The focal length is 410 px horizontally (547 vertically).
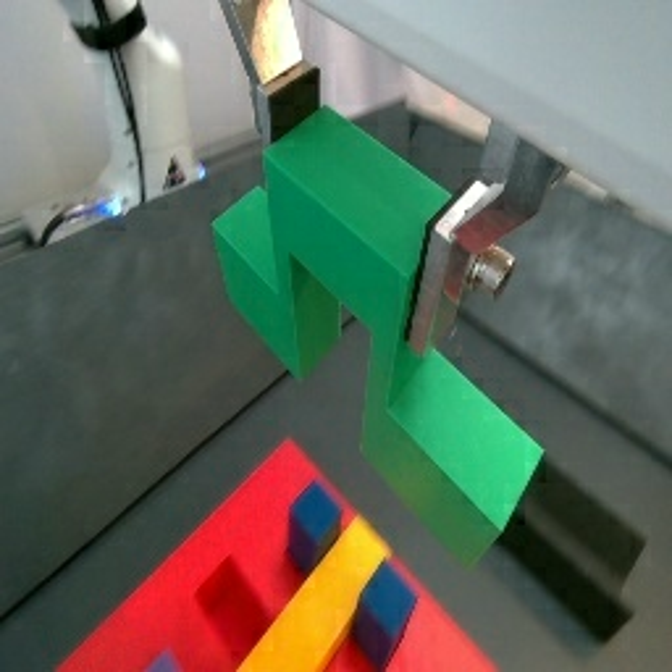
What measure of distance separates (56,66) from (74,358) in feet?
1.696

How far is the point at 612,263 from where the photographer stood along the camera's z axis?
561mm

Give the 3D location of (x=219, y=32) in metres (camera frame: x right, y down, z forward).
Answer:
(-0.240, -0.505, 0.896)

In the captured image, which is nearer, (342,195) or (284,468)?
(342,195)

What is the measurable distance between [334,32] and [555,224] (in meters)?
0.589

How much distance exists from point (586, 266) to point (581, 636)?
368 millimetres

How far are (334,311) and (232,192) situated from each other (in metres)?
0.346

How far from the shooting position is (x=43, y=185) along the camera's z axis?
0.740 meters

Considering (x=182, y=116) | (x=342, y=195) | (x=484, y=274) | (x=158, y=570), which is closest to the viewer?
(x=484, y=274)

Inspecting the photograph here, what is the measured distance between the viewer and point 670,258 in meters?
0.533

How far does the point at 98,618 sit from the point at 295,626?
7.51 inches

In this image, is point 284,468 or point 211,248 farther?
point 211,248

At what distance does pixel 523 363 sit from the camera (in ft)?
1.944

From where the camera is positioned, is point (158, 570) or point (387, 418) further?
point (158, 570)

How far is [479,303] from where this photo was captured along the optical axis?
0.634 m

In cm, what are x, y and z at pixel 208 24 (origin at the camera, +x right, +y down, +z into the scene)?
(-25.6, -50.5, 87.4)

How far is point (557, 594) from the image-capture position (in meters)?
0.394

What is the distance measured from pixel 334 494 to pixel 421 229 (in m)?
0.290

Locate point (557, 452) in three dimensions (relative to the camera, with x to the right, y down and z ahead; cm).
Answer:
(28.3, 10.6, 50.3)

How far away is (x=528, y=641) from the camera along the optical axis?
373mm

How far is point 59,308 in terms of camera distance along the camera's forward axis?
0.385 meters

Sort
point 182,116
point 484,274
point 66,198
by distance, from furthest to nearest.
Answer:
point 66,198, point 182,116, point 484,274

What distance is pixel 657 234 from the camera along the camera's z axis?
542 millimetres
